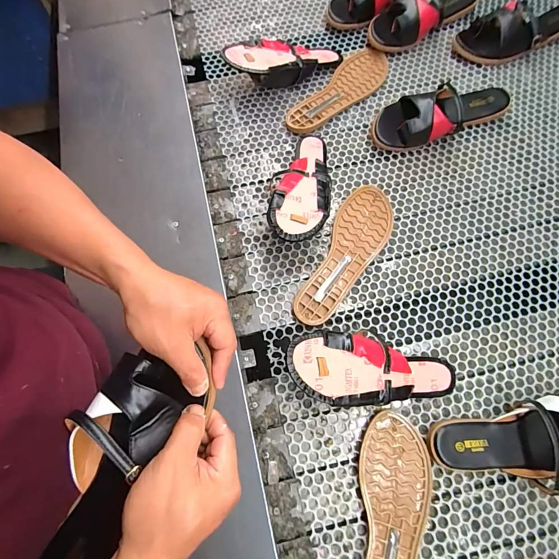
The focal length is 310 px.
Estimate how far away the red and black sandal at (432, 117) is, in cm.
55.0
